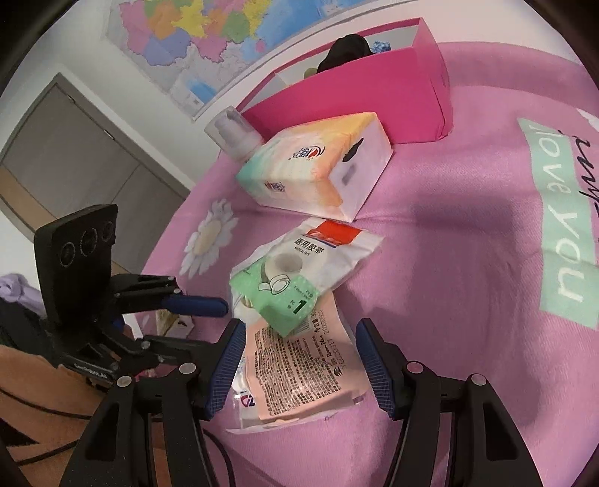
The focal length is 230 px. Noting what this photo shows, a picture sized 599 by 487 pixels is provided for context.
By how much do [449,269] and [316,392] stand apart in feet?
0.324

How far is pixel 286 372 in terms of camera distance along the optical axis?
0.115 m

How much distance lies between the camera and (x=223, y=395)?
77mm

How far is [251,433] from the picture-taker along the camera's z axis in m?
0.123

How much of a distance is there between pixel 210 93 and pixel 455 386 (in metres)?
0.764

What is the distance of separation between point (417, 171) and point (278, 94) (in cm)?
15.3

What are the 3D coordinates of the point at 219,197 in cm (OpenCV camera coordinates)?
(-14.1, -11.5, 37.0)

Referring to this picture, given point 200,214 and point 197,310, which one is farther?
point 200,214

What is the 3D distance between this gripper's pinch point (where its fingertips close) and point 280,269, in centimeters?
4.2

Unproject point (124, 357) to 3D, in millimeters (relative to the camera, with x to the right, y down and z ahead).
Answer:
(-113, 59, 106)

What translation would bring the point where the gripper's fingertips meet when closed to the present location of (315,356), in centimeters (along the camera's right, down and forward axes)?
(0.6, 1.2, -1.5)

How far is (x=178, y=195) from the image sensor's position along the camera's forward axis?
1317mm

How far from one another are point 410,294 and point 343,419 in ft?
0.257

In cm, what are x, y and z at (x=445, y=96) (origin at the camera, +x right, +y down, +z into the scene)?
(13.3, -15.4, 13.8)

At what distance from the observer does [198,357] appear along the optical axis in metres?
0.126

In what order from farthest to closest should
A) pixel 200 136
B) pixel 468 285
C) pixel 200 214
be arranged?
pixel 200 136 → pixel 200 214 → pixel 468 285

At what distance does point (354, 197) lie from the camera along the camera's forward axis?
15.9 cm

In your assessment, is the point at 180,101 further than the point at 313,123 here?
Yes

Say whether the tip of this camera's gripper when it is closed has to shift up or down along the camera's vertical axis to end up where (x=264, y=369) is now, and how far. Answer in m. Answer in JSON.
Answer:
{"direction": "down", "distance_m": 0.024}

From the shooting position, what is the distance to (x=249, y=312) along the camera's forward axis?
163 millimetres

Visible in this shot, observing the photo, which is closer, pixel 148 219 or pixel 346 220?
pixel 346 220

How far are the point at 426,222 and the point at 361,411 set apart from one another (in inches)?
4.71

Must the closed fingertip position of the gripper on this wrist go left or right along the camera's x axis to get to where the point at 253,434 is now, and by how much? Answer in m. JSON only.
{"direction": "left", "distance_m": 0.034}

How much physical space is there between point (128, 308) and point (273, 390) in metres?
0.150

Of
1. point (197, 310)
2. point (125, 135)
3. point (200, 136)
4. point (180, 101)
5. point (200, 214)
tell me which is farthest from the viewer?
point (125, 135)

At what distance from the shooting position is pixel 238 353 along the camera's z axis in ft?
0.340

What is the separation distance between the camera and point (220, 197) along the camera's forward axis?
367 millimetres
